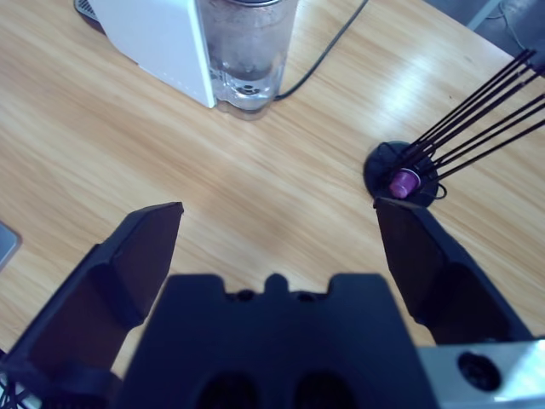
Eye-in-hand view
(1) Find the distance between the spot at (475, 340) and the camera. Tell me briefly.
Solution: Looks like 65 millimeters.
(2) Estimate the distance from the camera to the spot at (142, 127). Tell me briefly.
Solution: Around 343 millimeters.
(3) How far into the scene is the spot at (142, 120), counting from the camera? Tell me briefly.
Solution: It's 345 millimeters away.
